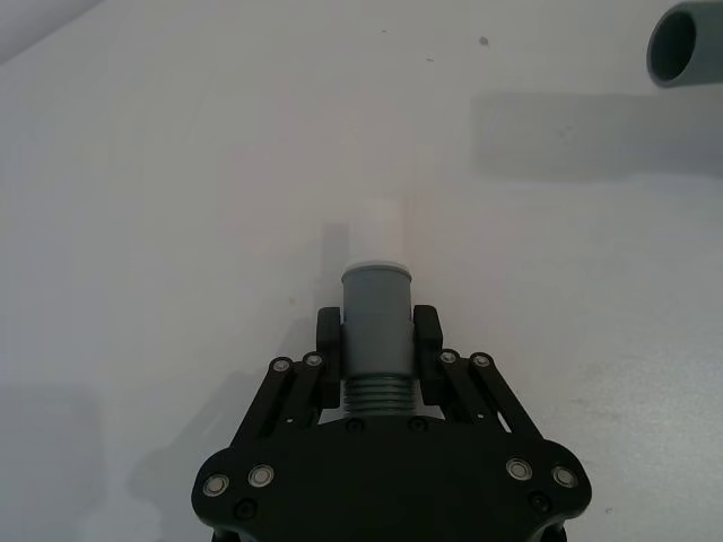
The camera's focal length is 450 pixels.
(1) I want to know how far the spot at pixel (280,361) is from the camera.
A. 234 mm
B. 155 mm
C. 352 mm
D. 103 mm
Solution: B.
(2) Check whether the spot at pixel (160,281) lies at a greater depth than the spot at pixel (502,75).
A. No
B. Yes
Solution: A.
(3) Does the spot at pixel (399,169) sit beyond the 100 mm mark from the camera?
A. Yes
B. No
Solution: A.
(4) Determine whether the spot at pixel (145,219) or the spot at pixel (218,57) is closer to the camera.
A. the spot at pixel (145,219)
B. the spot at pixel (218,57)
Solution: A.
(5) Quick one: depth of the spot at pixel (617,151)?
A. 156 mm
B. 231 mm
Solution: B.
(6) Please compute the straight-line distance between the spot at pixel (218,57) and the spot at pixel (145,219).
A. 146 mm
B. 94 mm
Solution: B.
